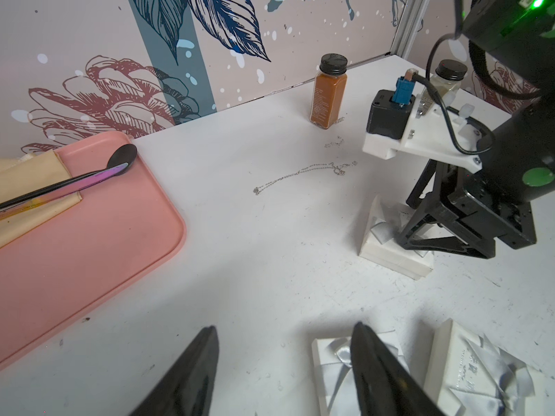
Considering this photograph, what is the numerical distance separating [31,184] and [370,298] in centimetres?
46.1

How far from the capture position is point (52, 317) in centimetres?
24.5

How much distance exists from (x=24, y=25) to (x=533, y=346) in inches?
26.32

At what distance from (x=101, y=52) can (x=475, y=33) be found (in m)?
0.444

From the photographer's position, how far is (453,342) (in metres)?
0.202

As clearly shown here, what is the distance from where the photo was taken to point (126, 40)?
0.350 m

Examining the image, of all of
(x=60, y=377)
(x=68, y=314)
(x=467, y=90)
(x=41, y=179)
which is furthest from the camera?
(x=467, y=90)

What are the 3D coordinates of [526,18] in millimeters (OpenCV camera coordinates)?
(131, -93, 117)

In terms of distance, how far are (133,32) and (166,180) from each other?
0.696 ft

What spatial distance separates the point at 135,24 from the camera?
1.132 feet

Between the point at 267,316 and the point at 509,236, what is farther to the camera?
the point at 267,316

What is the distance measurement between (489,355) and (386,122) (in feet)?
0.670

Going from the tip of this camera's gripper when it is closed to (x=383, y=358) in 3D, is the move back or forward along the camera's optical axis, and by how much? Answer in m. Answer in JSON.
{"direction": "back", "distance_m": 0.022}

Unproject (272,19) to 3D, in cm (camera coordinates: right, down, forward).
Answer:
(-1.0, -34.2, 44.7)

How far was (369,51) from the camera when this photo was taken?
2.086 feet

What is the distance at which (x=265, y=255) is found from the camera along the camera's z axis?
28.8 cm

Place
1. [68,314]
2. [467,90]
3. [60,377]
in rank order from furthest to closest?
[467,90] → [68,314] → [60,377]

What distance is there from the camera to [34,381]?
21.6 centimetres

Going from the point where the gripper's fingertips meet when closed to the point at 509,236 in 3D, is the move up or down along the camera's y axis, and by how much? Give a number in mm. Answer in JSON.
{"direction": "up", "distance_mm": 29}

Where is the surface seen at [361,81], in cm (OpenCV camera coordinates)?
(19.9, -27.9, 54.2)

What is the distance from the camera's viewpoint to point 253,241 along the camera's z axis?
0.978ft

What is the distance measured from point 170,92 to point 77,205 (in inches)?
9.10

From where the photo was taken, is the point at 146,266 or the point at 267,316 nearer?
the point at 267,316

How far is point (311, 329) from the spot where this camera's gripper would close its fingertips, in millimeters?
164

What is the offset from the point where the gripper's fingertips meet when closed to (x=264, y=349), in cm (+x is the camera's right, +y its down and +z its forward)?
(-1.5, 8.1, 13.6)

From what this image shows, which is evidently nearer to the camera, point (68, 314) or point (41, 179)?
point (68, 314)

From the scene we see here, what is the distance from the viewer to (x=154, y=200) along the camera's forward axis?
0.328 m
